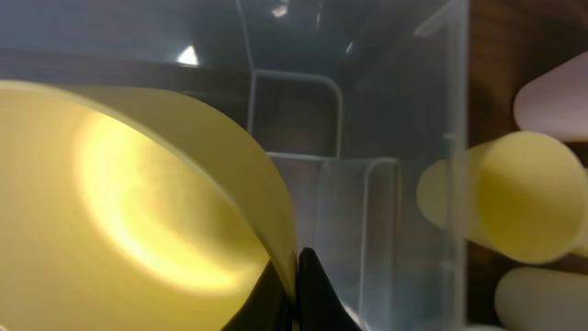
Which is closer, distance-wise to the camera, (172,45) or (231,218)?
(231,218)

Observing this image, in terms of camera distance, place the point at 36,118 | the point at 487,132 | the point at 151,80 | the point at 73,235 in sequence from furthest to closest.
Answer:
the point at 487,132, the point at 151,80, the point at 73,235, the point at 36,118

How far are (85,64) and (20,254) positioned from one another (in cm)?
17.8

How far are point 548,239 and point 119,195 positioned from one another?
24.0 cm

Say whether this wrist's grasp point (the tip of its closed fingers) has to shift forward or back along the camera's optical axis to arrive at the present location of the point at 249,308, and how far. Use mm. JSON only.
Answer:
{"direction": "back", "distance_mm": 36}

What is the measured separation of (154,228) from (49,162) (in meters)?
0.046

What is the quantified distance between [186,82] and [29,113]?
148 millimetres

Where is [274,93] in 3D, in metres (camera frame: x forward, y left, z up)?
(0.248, 0.014, 0.059)

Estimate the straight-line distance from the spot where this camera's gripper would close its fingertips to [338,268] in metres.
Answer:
0.163

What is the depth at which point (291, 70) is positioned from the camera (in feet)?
0.834

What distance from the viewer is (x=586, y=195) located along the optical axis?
0.179 meters

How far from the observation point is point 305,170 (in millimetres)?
247

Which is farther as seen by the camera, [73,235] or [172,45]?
[172,45]

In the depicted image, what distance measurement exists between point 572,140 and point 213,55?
0.302 metres

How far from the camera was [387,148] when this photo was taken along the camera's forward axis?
0.258 m

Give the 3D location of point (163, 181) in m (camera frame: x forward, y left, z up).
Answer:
(0.120, 0.052, -0.007)

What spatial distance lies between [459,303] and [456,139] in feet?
0.468

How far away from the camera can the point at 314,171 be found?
24.9 cm

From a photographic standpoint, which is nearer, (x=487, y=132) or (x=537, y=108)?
(x=537, y=108)

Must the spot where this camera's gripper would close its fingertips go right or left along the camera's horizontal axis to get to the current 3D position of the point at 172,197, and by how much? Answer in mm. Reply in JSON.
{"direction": "left", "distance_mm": 48}

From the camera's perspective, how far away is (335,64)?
26.1cm

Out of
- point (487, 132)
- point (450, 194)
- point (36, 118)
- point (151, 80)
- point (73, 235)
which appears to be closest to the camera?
point (36, 118)

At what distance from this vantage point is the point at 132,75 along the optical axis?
0.770 feet

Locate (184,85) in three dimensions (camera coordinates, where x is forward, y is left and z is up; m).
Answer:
(0.237, 0.085, 0.062)

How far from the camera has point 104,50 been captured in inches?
9.41

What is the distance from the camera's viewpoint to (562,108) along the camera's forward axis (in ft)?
0.729

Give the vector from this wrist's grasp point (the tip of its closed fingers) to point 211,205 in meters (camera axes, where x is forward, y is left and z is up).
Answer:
(0.025, 0.032, 0.018)
